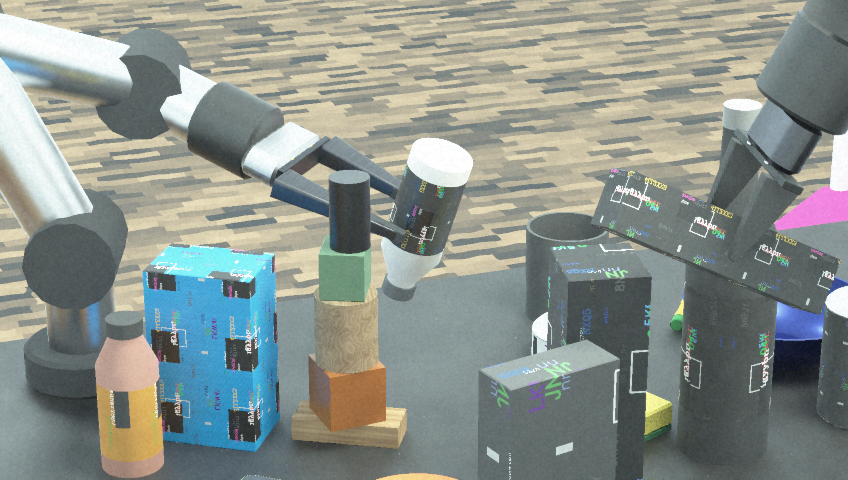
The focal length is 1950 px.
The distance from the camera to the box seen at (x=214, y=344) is 1.61 meters.
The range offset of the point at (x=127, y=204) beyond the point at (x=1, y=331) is 0.61 meters.
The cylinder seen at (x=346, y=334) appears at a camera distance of 1.60 meters.
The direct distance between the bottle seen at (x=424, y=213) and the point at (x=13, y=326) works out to 2.06 meters.
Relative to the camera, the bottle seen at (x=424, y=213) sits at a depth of 1.69 meters.
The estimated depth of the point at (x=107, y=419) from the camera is 1.58 meters.
